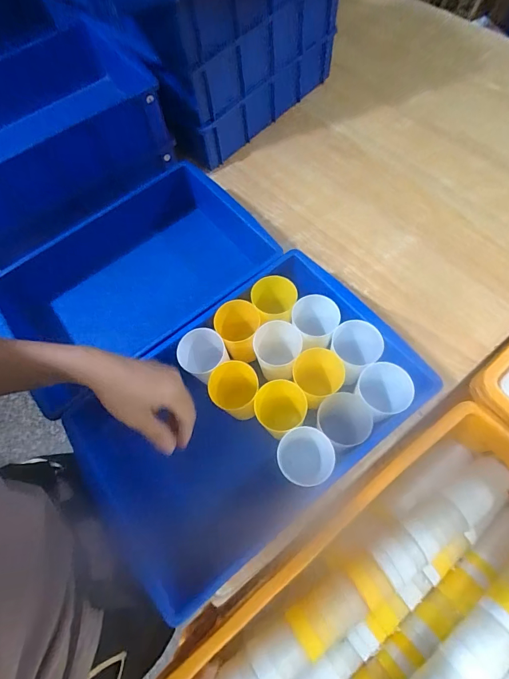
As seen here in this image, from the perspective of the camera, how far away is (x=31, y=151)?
0.577m

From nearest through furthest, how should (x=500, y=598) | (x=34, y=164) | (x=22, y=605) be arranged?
1. (x=22, y=605)
2. (x=500, y=598)
3. (x=34, y=164)

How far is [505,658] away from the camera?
1.606 ft

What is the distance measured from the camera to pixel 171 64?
2.015ft

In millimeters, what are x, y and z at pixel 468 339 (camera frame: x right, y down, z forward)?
(339, -1, 588)

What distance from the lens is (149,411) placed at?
36.1cm

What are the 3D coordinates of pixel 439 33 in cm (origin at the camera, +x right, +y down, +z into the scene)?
(54.8, -91.3, 107.1)

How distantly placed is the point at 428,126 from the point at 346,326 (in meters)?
0.647

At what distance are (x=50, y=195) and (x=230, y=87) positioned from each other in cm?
40.4

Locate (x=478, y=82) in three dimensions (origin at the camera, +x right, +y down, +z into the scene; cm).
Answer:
(59.4, -68.8, 96.7)

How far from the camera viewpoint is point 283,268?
517 mm

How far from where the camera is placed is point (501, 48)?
0.998m

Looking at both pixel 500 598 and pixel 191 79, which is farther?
pixel 191 79

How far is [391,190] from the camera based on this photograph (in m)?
0.738

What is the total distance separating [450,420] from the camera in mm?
535

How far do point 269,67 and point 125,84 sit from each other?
312 millimetres

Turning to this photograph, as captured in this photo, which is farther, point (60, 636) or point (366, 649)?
point (366, 649)

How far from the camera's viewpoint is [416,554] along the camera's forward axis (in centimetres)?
51.5

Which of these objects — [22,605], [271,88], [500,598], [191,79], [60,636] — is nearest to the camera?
[22,605]

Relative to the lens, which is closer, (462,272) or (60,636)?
(60,636)

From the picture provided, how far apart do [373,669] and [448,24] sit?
1562 mm

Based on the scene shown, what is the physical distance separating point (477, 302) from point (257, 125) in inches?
23.57

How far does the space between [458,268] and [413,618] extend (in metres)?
0.555
